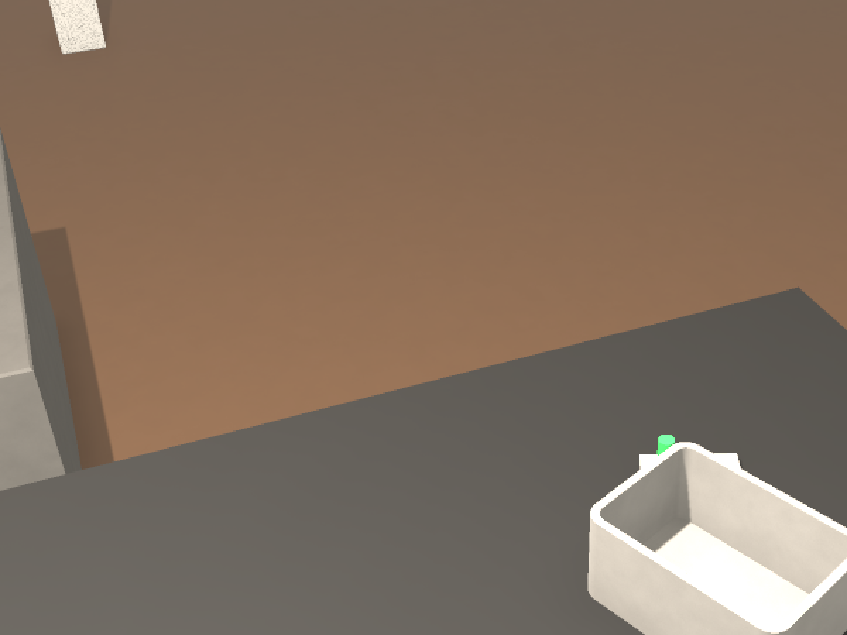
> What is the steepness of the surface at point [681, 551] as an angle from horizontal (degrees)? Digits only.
0
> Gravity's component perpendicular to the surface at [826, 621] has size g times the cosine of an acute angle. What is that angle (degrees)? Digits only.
90
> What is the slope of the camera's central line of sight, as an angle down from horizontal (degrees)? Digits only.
34
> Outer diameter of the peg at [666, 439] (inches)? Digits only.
0.5
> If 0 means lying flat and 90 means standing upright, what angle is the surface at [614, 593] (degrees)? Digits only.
90
